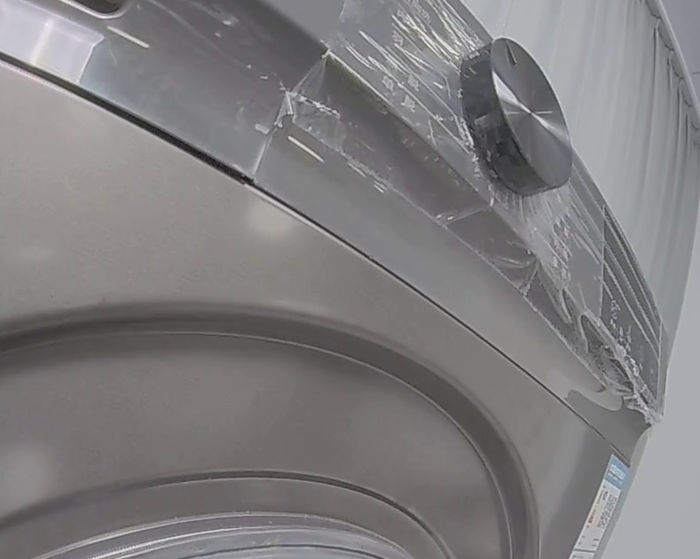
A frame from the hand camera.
Find the distance between the point at (238, 199) and the camera.
Around 0.116m.
Find the distance between the point at (284, 0) and the camera.
Around 0.115m.
Find the distance between the point at (386, 57) and the camera.
Around 0.139m.
Find the distance between the point at (675, 416) and the camera.
Around 2.085m.
Find the distance between the point at (193, 146) and the camera.
Around 0.108m.
